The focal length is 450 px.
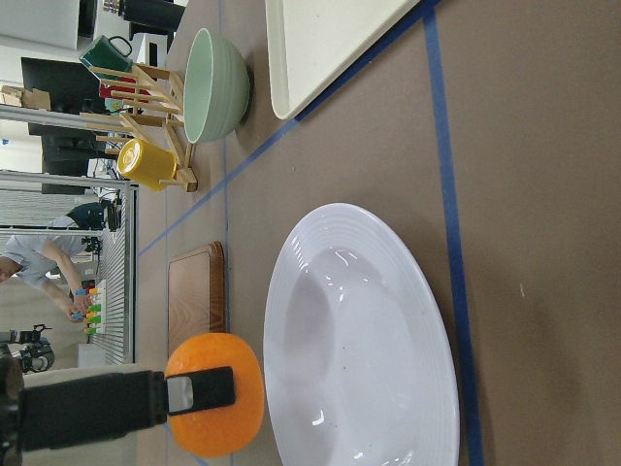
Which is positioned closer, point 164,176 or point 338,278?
point 338,278

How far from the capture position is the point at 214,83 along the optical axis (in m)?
0.49

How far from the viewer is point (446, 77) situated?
0.855ft

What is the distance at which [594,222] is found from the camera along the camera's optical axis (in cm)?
18.6

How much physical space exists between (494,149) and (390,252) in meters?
0.08

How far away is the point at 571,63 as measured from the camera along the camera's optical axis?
0.644 ft

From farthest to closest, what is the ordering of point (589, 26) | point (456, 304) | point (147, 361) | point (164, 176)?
1. point (147, 361)
2. point (164, 176)
3. point (456, 304)
4. point (589, 26)

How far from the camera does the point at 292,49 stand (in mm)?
435

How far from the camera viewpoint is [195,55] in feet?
1.88

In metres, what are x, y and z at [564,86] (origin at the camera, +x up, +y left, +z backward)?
(0.064, -0.113, -0.199)

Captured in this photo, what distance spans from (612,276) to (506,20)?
13.5 cm

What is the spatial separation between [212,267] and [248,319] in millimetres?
123

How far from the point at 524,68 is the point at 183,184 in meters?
0.62

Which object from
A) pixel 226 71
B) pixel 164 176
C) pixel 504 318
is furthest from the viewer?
pixel 164 176

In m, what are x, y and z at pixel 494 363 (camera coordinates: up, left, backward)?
(-0.067, -0.093, -0.226)

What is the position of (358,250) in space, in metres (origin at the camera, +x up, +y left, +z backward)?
(-0.012, -0.030, -0.283)

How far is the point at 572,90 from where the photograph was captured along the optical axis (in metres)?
0.20

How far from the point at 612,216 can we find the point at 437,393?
0.361 ft

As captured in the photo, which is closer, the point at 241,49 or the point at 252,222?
the point at 252,222

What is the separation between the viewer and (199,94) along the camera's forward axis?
598mm

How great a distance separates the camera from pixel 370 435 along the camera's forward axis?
301mm

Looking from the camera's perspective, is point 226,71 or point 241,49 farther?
point 241,49

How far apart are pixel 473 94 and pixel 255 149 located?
32.0 cm
